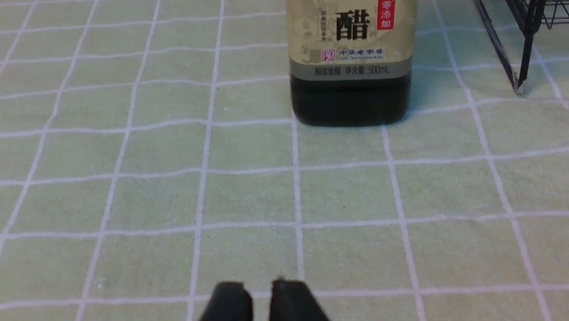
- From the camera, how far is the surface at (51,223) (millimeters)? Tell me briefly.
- The surface at (51,223) is at a depth of 325mm.
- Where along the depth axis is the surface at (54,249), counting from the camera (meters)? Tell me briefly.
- The surface at (54,249) appears at a camera distance of 0.313m.
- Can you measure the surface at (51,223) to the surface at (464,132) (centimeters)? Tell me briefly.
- The real-world distance between the surface at (51,223) and the surface at (464,132) is approximately 22.0cm.
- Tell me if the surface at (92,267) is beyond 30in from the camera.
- no
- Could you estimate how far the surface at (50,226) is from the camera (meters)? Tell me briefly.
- The distance between the lens and the surface at (50,226) is 0.324m.
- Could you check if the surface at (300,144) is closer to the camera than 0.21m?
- no
